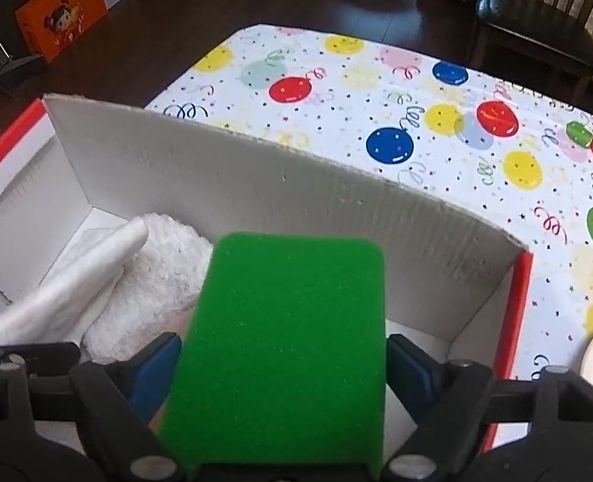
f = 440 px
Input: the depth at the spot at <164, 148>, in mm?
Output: ~222 mm
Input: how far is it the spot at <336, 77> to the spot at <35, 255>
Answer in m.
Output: ~0.300 m
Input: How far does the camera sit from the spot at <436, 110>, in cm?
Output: ~37.0 cm
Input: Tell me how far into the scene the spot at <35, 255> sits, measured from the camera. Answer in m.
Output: ~0.256 m
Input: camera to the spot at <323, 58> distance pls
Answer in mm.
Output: ~409 mm
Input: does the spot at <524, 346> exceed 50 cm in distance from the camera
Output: nope
